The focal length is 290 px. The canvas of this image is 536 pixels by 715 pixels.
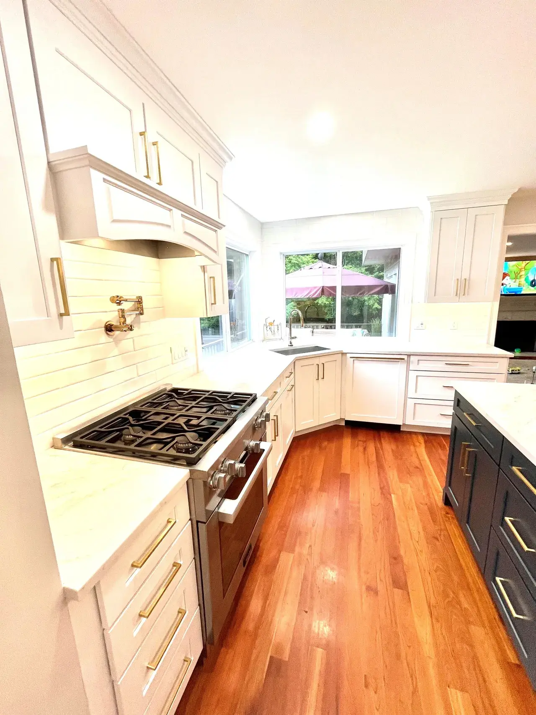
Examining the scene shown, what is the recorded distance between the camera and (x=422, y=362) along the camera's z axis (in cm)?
299

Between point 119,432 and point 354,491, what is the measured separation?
1801 mm

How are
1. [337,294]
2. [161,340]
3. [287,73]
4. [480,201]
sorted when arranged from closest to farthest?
[287,73]
[161,340]
[480,201]
[337,294]

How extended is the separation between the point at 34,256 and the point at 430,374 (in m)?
3.20

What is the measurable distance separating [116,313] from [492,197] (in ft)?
11.0

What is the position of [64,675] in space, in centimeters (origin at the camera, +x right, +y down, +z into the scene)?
(-41, 65, 60)

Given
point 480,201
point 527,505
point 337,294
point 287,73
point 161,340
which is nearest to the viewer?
point 527,505

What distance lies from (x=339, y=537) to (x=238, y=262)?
2.87 m

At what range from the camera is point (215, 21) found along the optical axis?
1.06 meters

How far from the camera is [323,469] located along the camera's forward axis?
255cm

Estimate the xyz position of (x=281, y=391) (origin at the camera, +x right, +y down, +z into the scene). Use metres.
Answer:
(0.10, 0.27, 2.33)

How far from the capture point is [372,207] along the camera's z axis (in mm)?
3230

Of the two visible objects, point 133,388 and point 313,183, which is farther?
point 313,183

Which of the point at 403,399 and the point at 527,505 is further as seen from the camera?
the point at 403,399

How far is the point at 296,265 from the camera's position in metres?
3.88

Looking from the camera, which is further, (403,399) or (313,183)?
(403,399)

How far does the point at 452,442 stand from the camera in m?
1.99

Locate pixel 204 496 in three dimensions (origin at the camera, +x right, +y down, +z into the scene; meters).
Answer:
(-0.22, 0.48, 1.02)

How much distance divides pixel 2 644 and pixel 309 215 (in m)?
3.78

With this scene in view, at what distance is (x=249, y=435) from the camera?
1.44 metres

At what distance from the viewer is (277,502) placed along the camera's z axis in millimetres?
2158

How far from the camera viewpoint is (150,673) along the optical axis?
84cm

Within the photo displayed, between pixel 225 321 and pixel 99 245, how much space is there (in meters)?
1.76
